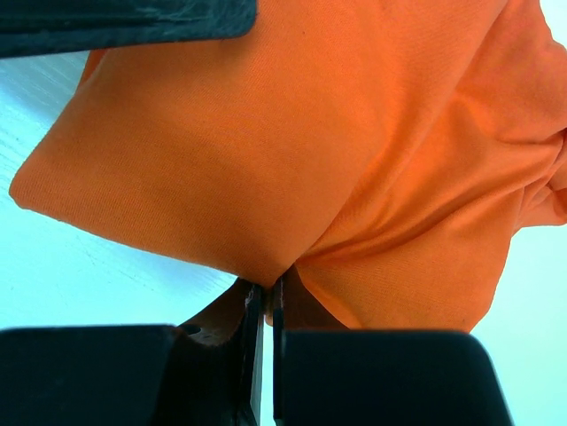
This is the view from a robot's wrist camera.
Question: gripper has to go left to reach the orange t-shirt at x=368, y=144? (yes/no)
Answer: no

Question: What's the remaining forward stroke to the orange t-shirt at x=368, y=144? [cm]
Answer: 2.9 cm

